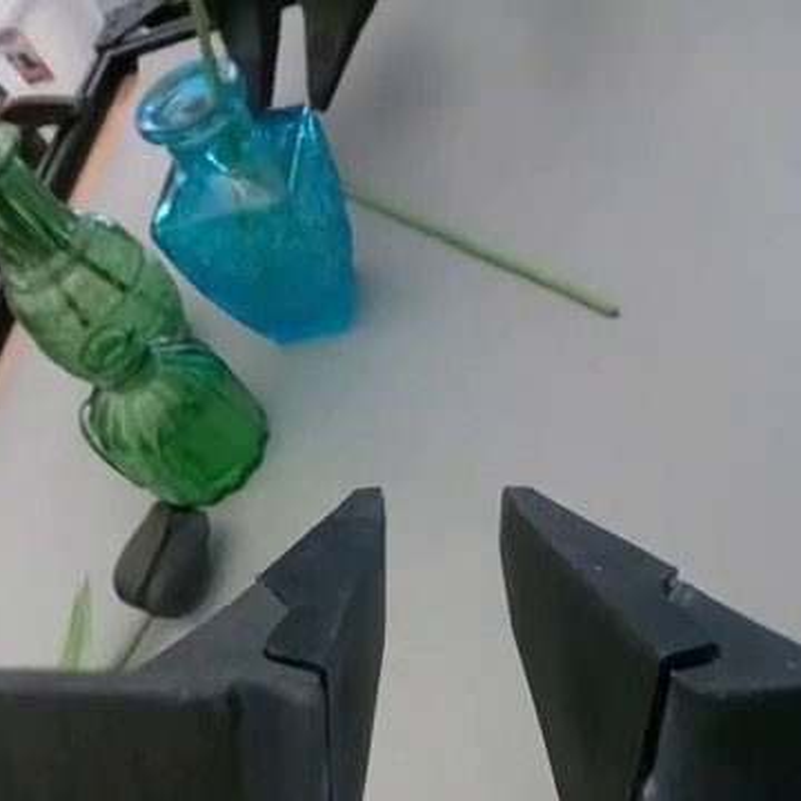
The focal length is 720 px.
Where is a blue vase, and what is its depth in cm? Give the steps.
Position in the image: (252, 236)
Edge pixels: (227, 62), (265, 335)
Apparent size = √((265 - 227)² + (335 - 62)²) = 276 px
True size ≈ 12.3 cm
Depth = focal length · true size / apparent size = 720 · 12.3 / 276 = 32.1 cm
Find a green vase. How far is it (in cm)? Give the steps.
Position in the image: (174, 423)
Edge pixels: (126, 373), (240, 487)
Apparent size = √((240 - 126)² + (487 - 373)²) = 161 px
True size ≈ 7.1 cm
Depth = focal length · true size / apparent size = 720 · 7.1 / 161 = 31.8 cm
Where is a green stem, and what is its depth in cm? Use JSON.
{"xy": [406, 219], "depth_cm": 38.9}
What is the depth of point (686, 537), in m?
0.25
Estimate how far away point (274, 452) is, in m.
0.34
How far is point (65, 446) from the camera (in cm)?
38.6
